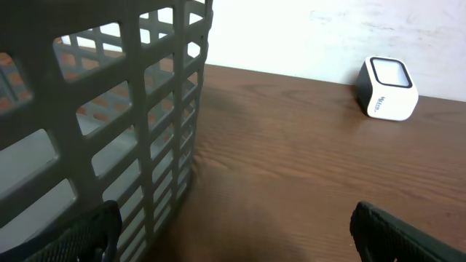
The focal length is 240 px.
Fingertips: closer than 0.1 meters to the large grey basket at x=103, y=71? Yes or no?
yes
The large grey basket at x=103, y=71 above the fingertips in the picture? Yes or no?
yes
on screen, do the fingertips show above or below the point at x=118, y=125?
below
